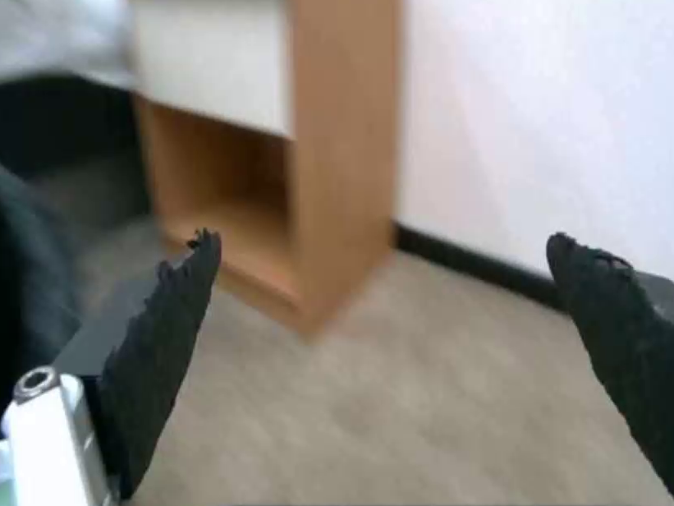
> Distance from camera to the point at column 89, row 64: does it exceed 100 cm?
No.
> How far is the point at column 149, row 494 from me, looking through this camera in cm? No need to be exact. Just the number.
49
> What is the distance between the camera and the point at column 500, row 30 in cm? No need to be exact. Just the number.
64
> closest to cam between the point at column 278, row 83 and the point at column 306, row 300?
point at column 278, row 83
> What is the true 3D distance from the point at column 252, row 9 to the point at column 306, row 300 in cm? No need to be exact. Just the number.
34
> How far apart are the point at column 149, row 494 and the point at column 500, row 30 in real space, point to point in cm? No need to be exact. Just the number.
72
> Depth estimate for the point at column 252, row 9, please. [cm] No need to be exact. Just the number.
52
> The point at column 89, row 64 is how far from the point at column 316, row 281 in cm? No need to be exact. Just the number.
50
